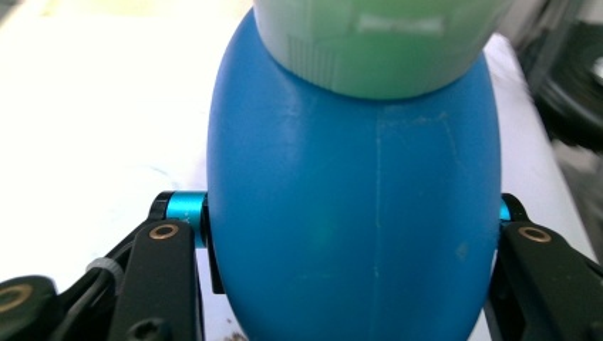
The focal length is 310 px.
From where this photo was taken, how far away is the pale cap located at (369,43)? Close to 5.3 centimeters.
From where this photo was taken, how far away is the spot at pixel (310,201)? Close to 6.1 centimeters.
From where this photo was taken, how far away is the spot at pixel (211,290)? Close to 20.1 centimeters.
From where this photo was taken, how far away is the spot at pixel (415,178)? Close to 6.0 centimeters.
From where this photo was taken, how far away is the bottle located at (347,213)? Close to 6.0 centimeters.
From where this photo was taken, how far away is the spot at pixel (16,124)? Close to 27.3 centimeters.
